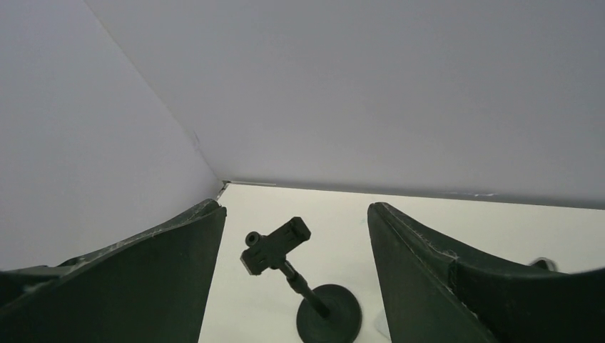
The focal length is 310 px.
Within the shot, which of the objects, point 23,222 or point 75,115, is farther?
point 75,115

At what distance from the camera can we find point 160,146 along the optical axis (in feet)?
2.62

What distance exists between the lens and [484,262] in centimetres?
7.7

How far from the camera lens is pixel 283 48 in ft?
1.75

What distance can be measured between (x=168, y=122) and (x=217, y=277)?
426 mm

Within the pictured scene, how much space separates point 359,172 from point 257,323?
14.44 inches

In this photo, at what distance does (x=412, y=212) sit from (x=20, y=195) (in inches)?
29.28

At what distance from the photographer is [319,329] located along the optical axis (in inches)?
19.40

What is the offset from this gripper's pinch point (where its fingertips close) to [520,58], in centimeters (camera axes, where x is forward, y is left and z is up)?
(24.7, -28.9, 16.3)

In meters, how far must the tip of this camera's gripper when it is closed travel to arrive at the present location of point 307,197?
0.61

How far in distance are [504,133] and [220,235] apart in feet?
1.63

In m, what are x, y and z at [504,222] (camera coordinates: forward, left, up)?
(0.525, -0.353, -0.090)

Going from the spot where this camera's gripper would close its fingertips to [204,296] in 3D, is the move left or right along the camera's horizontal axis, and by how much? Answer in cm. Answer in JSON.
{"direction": "left", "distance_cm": 3.6}

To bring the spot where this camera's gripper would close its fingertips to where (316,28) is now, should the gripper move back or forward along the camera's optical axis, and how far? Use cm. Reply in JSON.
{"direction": "forward", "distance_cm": 33.4}

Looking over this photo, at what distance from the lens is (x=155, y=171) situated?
2.598ft

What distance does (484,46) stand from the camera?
40.3 centimetres

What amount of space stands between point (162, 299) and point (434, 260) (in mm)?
75

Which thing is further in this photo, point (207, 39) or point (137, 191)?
point (137, 191)

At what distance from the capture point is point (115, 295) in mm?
63

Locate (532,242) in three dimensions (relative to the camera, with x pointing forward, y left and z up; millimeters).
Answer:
(485, -371, -116)

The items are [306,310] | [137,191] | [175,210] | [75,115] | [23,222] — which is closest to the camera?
[306,310]

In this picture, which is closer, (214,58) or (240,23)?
(240,23)

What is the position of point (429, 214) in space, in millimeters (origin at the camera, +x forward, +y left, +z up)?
(594, -250, -85)

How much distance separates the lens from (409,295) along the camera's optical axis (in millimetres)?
97

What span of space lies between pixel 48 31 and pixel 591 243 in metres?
1.00

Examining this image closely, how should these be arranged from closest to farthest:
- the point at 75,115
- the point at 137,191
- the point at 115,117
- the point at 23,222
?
the point at 23,222 < the point at 75,115 < the point at 115,117 < the point at 137,191

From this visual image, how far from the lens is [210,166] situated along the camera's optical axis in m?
0.94
